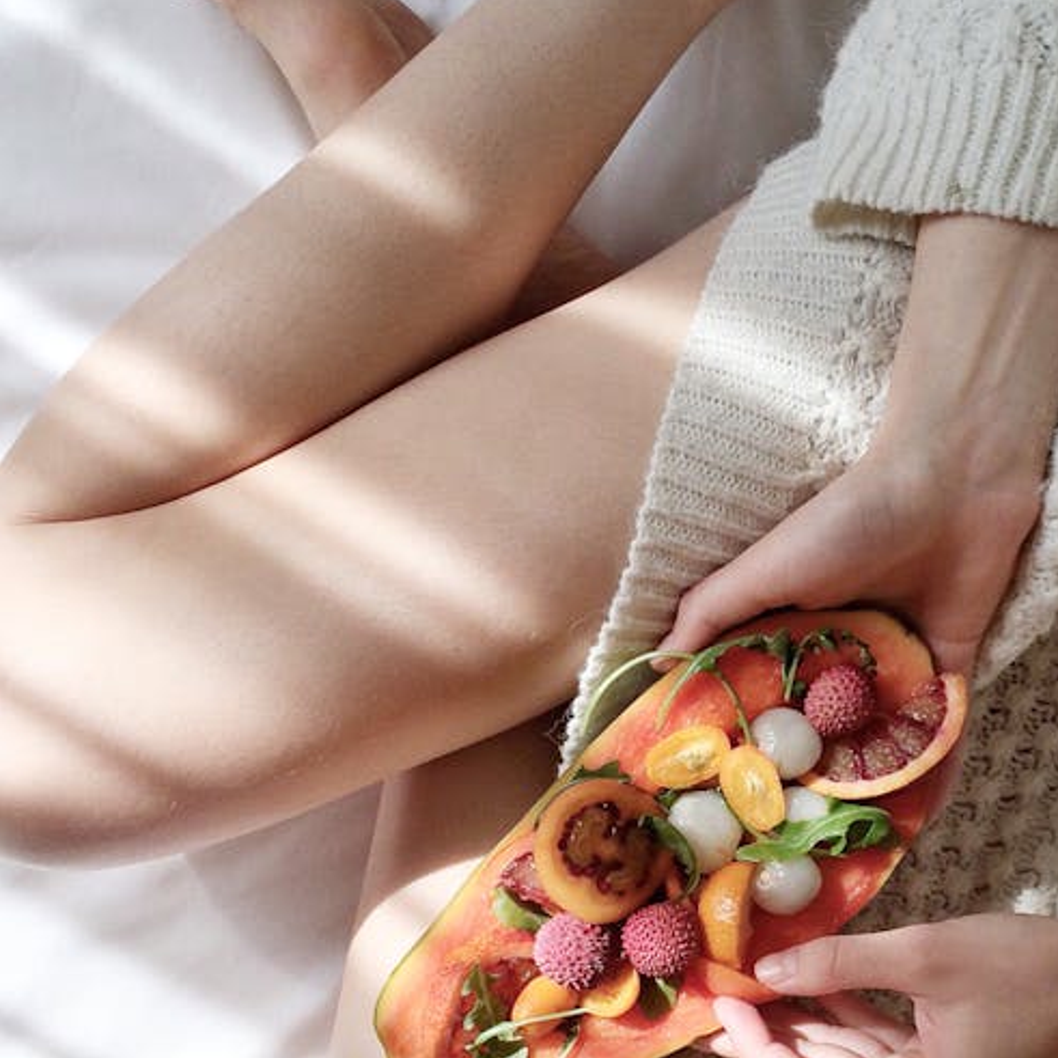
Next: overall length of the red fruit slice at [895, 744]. 0.071 meters.
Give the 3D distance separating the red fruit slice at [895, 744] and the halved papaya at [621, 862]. 0.120 meters.
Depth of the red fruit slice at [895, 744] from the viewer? 1.026 meters.
